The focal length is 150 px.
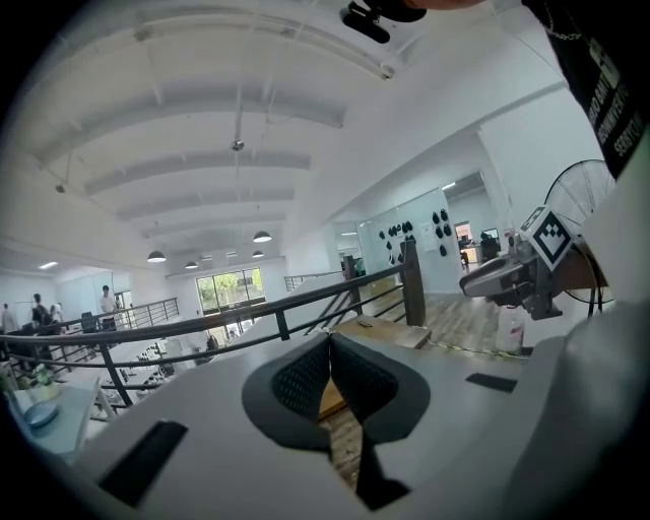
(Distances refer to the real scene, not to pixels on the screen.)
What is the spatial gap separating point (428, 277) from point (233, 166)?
201.29 inches

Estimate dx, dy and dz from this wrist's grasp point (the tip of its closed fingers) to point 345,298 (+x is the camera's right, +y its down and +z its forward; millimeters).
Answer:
(351, 704, 2777)

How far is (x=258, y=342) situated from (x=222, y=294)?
5798 mm

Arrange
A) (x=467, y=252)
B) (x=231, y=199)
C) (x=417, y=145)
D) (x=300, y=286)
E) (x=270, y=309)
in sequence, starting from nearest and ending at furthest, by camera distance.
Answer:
(x=270, y=309) < (x=417, y=145) < (x=300, y=286) < (x=231, y=199) < (x=467, y=252)

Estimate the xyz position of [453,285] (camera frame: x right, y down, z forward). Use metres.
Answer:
(2.801, 0.603, 2.819)

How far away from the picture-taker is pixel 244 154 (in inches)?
102.81

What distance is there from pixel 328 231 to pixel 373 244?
5.214 ft

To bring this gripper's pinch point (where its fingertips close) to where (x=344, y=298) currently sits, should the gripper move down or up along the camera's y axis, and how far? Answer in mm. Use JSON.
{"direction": "down", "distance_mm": 698}

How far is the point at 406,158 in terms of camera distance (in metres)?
1.509

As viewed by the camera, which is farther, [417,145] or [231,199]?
[231,199]

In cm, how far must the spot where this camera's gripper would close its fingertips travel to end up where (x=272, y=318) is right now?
249.1

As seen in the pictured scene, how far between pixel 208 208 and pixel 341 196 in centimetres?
405.8

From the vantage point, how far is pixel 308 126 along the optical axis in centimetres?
227.7

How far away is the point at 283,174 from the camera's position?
362.1cm

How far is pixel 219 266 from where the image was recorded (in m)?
5.300

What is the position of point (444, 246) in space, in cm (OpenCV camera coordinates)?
(257.8, -27.7, 289.8)

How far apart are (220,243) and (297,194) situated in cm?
362.0

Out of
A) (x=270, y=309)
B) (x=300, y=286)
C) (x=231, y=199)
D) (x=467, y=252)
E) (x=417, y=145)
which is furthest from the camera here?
(x=467, y=252)

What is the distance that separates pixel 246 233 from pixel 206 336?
561.4 centimetres

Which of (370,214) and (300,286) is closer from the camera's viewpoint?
(300,286)

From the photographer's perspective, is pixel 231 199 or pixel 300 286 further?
pixel 231 199

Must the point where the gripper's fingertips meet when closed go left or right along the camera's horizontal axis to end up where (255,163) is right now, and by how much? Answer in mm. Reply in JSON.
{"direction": "left", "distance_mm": 1566}

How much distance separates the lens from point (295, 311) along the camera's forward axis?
2.422 m

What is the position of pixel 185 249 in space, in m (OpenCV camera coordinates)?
(-5.489, -0.368, 4.689)

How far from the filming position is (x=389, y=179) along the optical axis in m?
1.943

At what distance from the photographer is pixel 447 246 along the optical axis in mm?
2842

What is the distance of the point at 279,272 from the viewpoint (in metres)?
6.186
